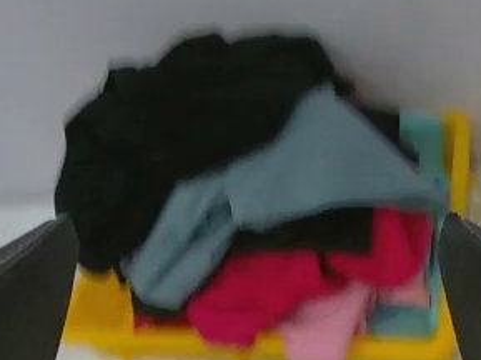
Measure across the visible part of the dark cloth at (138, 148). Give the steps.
Actual span ≈ 23.3 cm
Edge pixels: (57, 209), (286, 37)
Apparent span = √((286 - 57)² + (209 - 37)²) = 286 px
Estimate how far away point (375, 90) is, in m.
0.61
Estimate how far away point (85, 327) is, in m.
0.59
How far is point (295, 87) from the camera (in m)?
0.49
